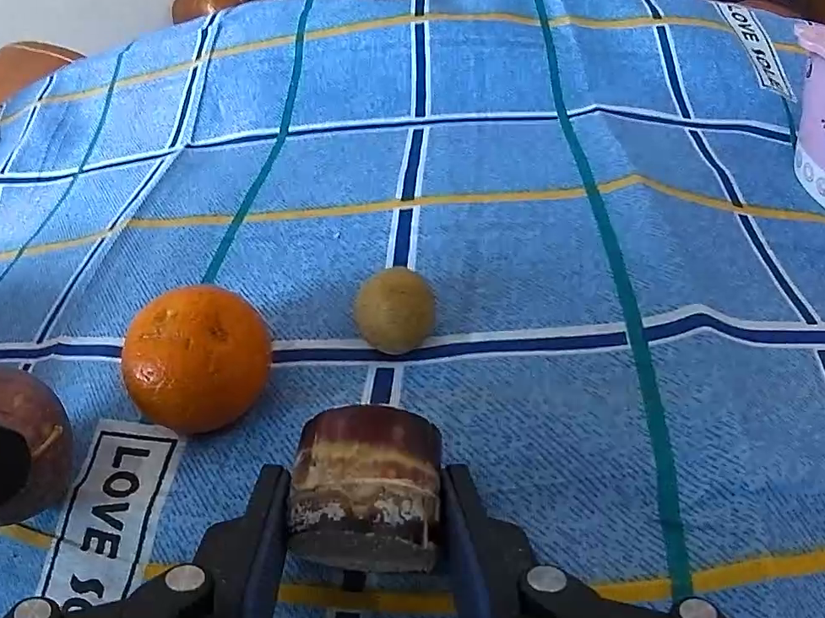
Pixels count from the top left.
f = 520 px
Query: Does a 0.6 inches opening suffice to grasp the small tan round fruit across its width? Answer yes or no.
Result: no
Query: Calculate the distance from the small tan round fruit at (394, 308) to the orange at (196, 356). Report lengths in inches.
Result: 2.3
